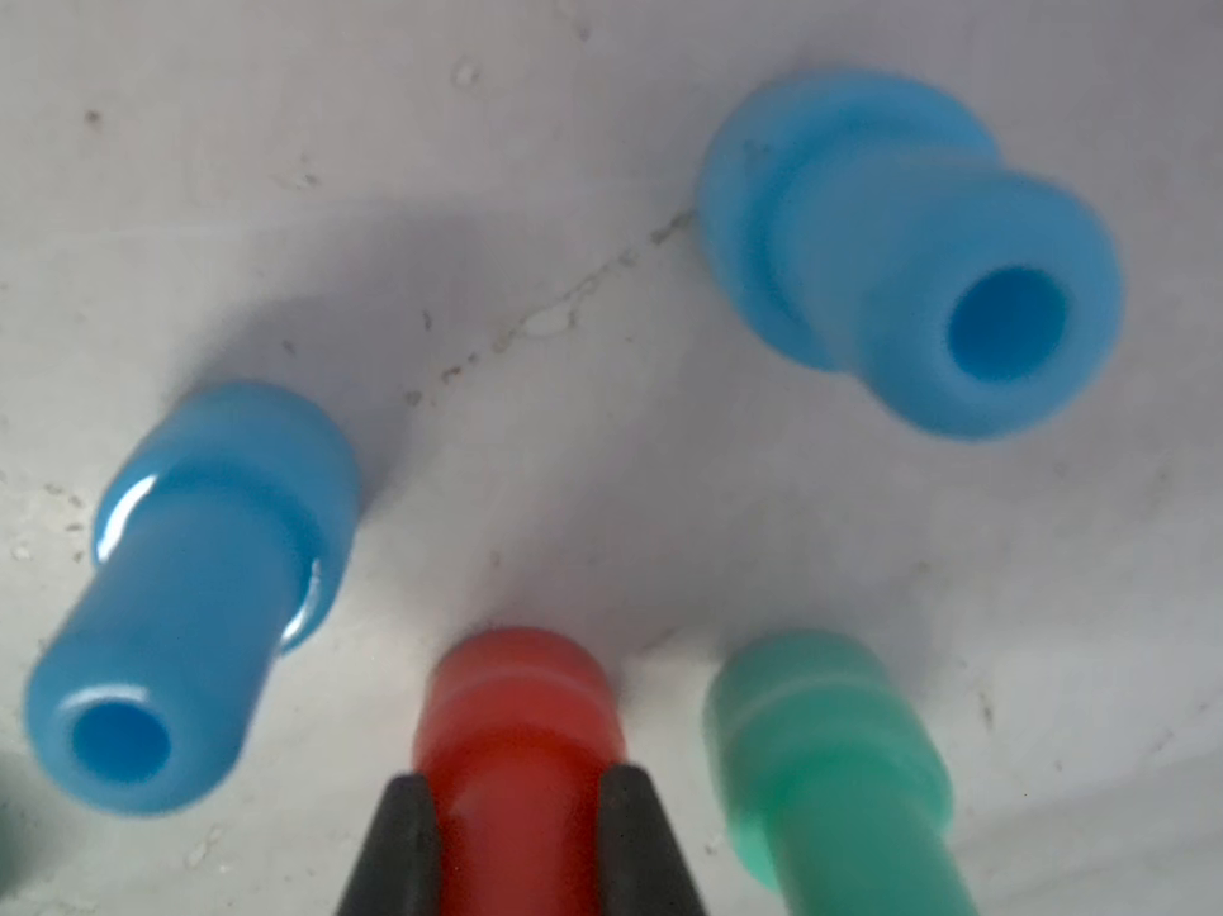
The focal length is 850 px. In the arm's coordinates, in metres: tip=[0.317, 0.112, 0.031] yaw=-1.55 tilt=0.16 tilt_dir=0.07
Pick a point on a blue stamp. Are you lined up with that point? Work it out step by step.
Blue stamp: at (204, 592)
Going straight down, the gripper lands at: (516, 819)
Error right in the image ≈ -0.028 m
Error up in the image ≈ 0.035 m
Image right, in the arm's axes = (cos(yaw), sin(yaw)) = (cos(-1.55), sin(-1.55)) = (0.021, -1.000)
Image up, in the arm's axes = (-sin(yaw), cos(yaw)) = (1.000, 0.021)
Move = error right * image right + error up * image up = -0.028 * (0.021, -1.000) + 0.035 * (1.000, 0.021) = (0.034, 0.029) m
Goal = tip + move = (0.317, 0.112) + (0.034, 0.029) = (0.351, 0.141) m
Length of the move = sqrt(0.034^2 + 0.029^2) = 0.045 m
Lined up (within 0.02 m)? 0.045 >= 0.02, so no
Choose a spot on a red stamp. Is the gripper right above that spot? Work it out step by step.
Red stamp: at (515, 710)
Going straight down, the gripper lands at: (516, 819)
Error right in the image ≈ -0.001 m
Error up in the image ≈ 0.009 m
Image right, in the arm's axes = (cos(yaw), sin(yaw)) = (cos(-1.55), sin(-1.55)) = (0.021, -1.000)
Image up, in the arm's axes = (-sin(yaw), cos(yaw)) = (1.000, 0.021)
Move = error right * image right + error up * image up = -0.001 * (0.021, -1.000) + 0.009 * (1.000, 0.021) = (0.009, 0.001) m
Goal = tip + move = (0.317, 0.112) + (0.009, 0.001) = (0.326, 0.113) m
Length of the move = sqrt(0.009^2 + 0.001^2) = 0.009 m
Lined up (within 0.02 m)? 0.009 < 0.02, so yes
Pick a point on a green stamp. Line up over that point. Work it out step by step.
Green stamp: at (847, 841)
Going straight down, the gripper lands at: (516, 819)
Error right in the image ≈ 0.034 m
Error up in the image ≈ 0.004 m
Image right, in the arm's axes = (cos(yaw), sin(yaw)) = (cos(-1.55), sin(-1.55)) = (0.021, -1.000)
Image up, in the arm's axes = (-sin(yaw), cos(yaw)) = (1.000, 0.021)
Move = error right * image right + error up * image up = 0.034 * (0.021, -1.000) + 0.004 * (1.000, 0.021) = (0.005, -0.034) m
Goal = tip + move = (0.317, 0.112) + (0.005, -0.034) = (0.322, 0.078) m
Length of the move = sqrt(0.005^2 + (-0.034)^2) = 0.034 m
Lined up before the move (within 0.02 m)? 0.034 >= 0.02, so no
